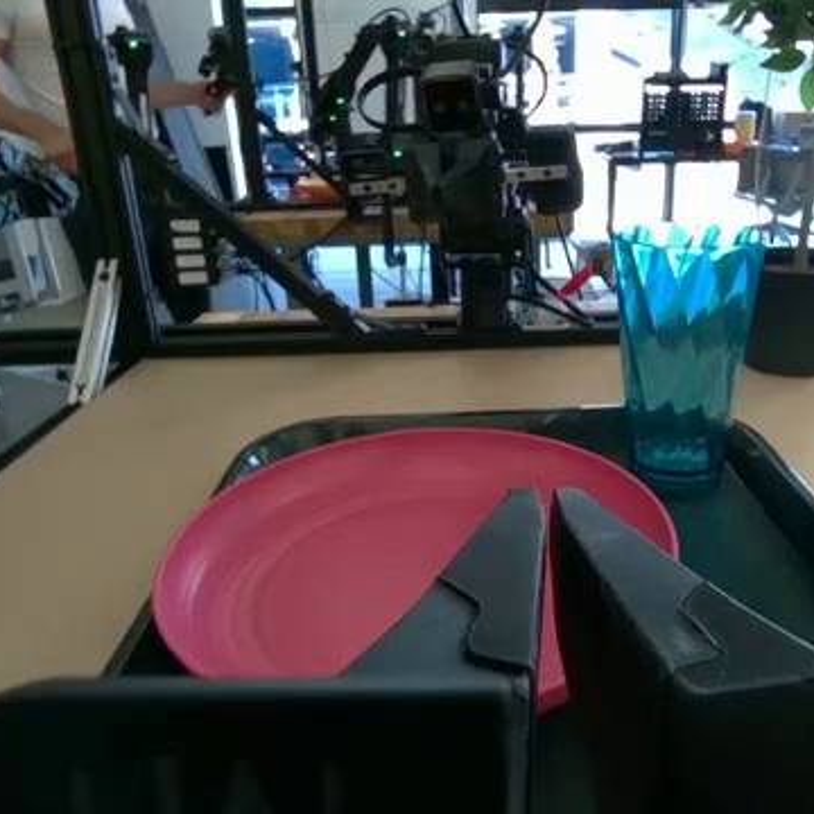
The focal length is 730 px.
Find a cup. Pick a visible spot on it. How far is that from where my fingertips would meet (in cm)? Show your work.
Where the fingertips would meet: pixel (560, 534), depth ≈ 10.9 cm
Cup: pixel (686, 270), depth ≈ 42.3 cm
Forward = object depth - fingertip depth = 42.3 - 10.9 = 31.4 cm
Right of the fingertips ≈ 10.3 cm
Down from the fingertips ≈ -9.9 cm
Total distance = √(forward² + right² + down²) = √(31.4² + 10.3² + (-9.9)²) = 34.5 cm
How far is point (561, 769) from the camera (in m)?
0.274
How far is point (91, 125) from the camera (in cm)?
69.9
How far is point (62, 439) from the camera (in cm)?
60.1
